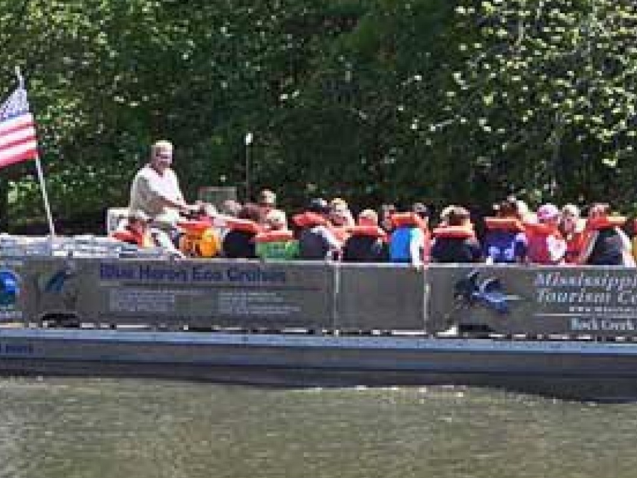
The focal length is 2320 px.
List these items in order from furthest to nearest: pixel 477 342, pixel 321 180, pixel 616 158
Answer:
1. pixel 321 180
2. pixel 616 158
3. pixel 477 342

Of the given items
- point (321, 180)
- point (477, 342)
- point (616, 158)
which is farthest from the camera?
point (321, 180)

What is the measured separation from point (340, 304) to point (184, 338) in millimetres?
1558

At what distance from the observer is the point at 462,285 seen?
71.9ft

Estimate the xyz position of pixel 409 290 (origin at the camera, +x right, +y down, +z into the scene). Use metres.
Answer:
(0.87, 0.49, 22.06)

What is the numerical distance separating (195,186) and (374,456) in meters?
21.2

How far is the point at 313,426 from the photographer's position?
19683 millimetres

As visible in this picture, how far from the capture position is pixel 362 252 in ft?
74.0

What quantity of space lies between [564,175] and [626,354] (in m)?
11.1

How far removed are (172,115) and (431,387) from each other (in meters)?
19.9

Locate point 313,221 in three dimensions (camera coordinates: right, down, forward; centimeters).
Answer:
(-5, -18, 2301)

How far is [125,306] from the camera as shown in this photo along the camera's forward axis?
2278 cm

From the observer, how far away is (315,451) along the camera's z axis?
723 inches

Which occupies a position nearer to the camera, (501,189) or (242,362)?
(242,362)

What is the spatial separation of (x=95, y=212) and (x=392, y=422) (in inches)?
1027

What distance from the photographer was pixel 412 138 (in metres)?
35.3

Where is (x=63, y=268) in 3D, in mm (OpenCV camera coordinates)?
(-2500, 291, 22860)

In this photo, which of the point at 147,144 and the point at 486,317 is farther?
the point at 147,144

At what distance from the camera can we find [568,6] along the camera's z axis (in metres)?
31.1

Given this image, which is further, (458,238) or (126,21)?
(126,21)

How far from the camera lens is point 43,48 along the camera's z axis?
43.5m

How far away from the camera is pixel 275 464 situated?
17774 millimetres

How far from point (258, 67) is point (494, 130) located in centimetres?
849
